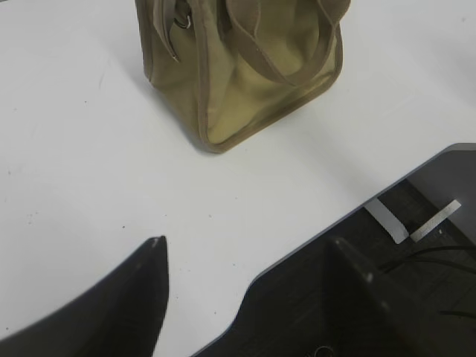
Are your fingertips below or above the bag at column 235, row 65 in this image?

below

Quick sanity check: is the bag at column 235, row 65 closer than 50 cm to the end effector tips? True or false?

true

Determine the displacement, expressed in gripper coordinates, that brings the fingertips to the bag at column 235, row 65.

left: 0.7 cm / up: 4.0 cm / forward: 27.3 cm

